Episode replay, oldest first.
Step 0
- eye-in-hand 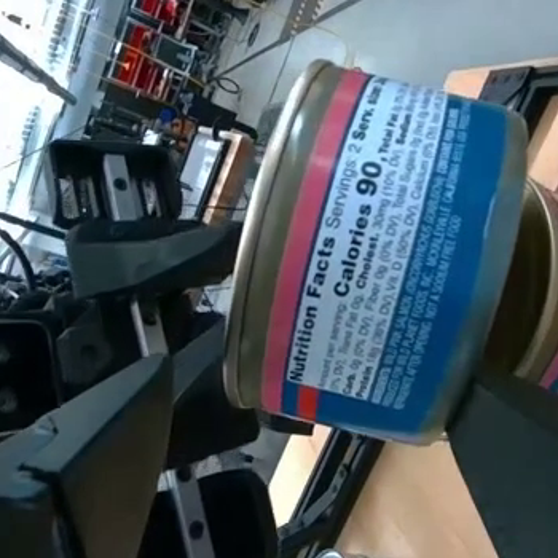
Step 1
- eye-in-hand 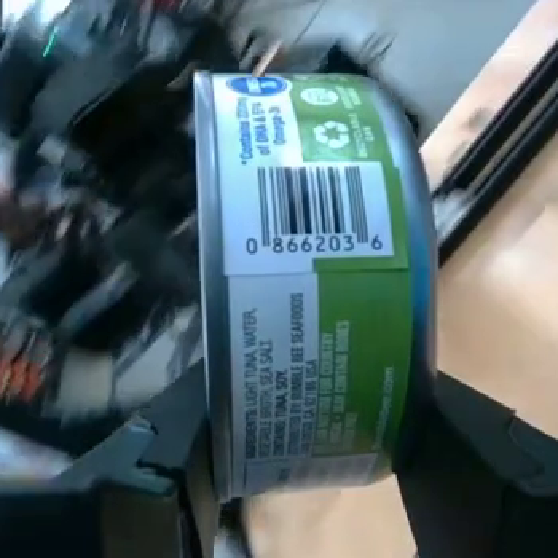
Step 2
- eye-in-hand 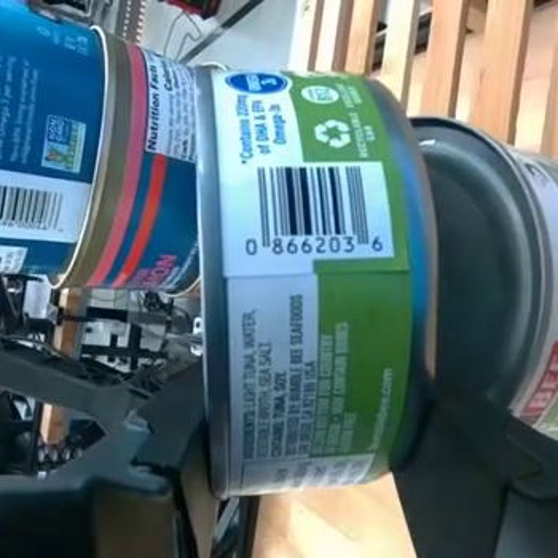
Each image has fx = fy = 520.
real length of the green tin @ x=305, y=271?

about 2.8in

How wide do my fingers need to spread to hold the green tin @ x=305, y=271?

about 1.3in

